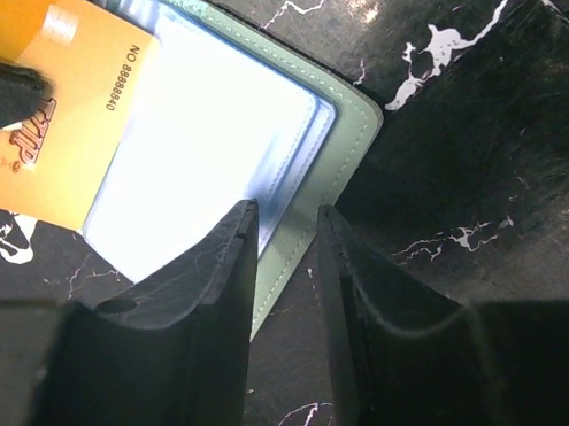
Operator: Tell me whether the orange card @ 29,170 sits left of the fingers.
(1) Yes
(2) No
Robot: 1
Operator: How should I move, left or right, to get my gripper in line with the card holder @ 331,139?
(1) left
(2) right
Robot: 2
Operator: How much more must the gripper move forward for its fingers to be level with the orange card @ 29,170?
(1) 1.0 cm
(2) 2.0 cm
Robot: 2
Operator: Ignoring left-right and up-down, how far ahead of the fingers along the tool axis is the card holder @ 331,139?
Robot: 1.0 cm
